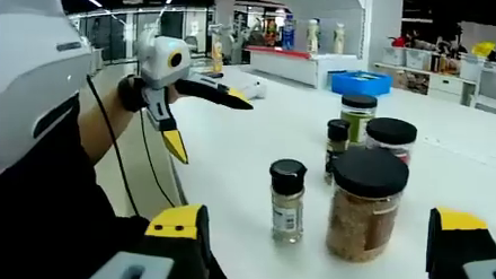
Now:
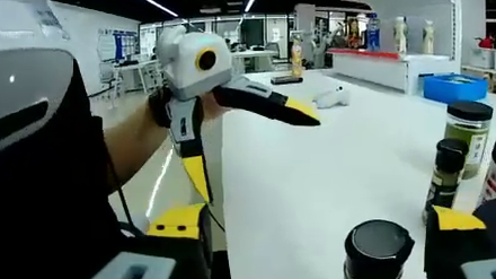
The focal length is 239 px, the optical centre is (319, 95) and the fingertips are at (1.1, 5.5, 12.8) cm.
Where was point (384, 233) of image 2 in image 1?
[291, 163]
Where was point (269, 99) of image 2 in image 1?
[217, 90]
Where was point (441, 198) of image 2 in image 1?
[334, 160]
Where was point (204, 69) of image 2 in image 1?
[173, 66]
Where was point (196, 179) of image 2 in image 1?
[177, 147]
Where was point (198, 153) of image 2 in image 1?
[170, 129]
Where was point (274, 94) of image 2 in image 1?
[220, 85]
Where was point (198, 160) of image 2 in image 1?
[175, 133]
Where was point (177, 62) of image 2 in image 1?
[154, 60]
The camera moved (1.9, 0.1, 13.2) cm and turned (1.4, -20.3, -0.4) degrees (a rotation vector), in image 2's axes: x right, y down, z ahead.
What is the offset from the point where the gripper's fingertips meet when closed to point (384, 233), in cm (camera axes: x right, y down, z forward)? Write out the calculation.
In image 1: (291, 163)
Lens distortion: too large to triangulate
Depth: about 12.2 cm
Right of the camera: about 3.9 cm
Down from the camera: about 8.3 cm
Offset = (right, down, depth) - fingertips = (3.9, 8.3, 12.2) - (1.1, 5.5, 12.8) = (2.8, 2.8, -0.6) cm
Would the fingertips close on that exact spot? no
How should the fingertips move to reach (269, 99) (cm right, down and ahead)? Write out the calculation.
In image 1: (217, 90)
Lens distortion: too large to triangulate
Depth: about 28.8 cm
Right of the camera = (x - centre x) * depth / focal length = (269 - 319) * 28.8 / 239 = -6.0 cm
Down from the camera = (y - centre y) * depth / focal length = (99 - 95) * 28.8 / 239 = 0.5 cm
Offset = (right, down, depth) - fingertips = (-6.0, 0.5, 28.8) - (1.1, 5.5, 12.8) = (-7.1, -5.0, 16.0) cm
Would the fingertips close on that exact spot? no
